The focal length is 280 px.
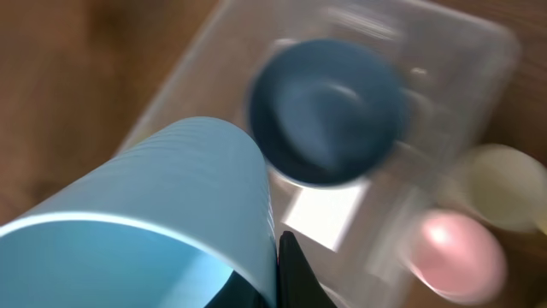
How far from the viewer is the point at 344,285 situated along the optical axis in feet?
1.089

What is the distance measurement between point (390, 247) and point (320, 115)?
0.183 metres

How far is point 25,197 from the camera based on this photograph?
16.71 inches

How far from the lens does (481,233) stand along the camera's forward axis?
0.260 meters

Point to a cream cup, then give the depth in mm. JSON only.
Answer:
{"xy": [504, 192], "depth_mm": 273}

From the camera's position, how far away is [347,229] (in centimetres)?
34.6

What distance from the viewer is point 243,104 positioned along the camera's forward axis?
1.343 ft

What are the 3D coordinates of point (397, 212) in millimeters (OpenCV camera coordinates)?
(158, 74, 343)

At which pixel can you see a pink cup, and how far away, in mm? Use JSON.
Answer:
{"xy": [452, 248], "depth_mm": 273}

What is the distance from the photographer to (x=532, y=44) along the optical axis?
379 millimetres

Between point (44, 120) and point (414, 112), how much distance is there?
1.890 ft

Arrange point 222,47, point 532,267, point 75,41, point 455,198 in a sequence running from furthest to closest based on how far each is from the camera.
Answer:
point 75,41
point 222,47
point 532,267
point 455,198

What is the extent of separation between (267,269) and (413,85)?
389 millimetres

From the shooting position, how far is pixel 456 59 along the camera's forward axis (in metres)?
0.385

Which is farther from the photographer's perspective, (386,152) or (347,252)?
(347,252)

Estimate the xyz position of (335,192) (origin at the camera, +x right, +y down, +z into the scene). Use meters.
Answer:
(0.083, 0.052, 0.358)

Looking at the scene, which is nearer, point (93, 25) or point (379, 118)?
point (379, 118)

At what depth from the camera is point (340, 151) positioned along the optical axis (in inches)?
13.47

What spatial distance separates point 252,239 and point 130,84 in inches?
17.76
